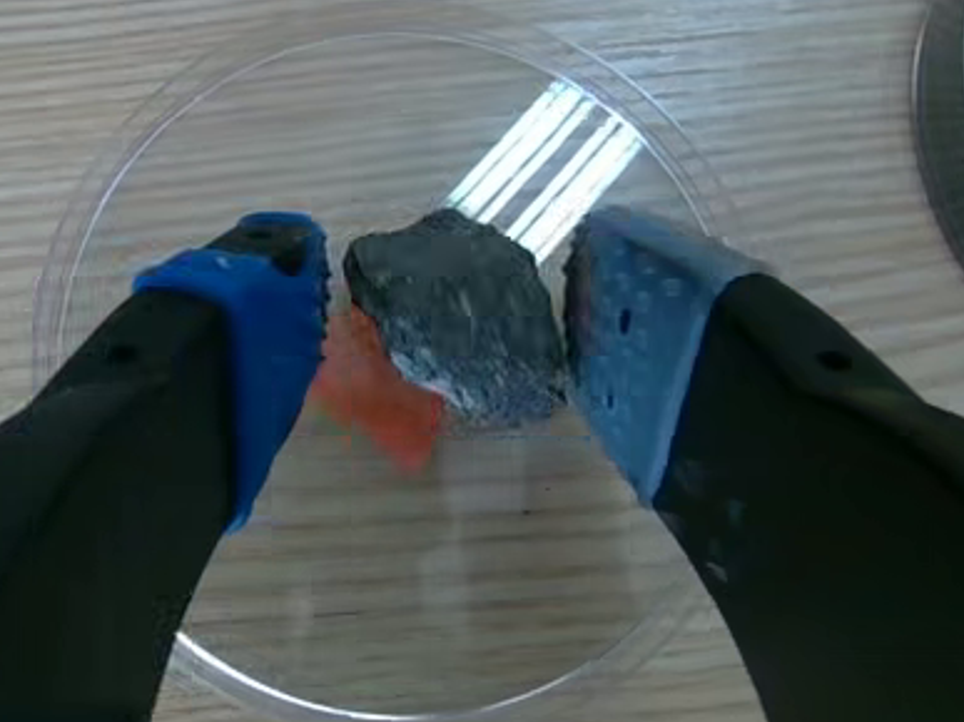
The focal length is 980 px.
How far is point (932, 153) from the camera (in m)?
0.14
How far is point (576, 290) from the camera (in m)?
0.14
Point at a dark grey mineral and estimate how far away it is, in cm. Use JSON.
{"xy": [454, 297], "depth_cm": 13.2}
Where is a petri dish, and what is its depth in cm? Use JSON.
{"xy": [454, 598], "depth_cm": 12.5}
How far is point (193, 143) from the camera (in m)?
0.14
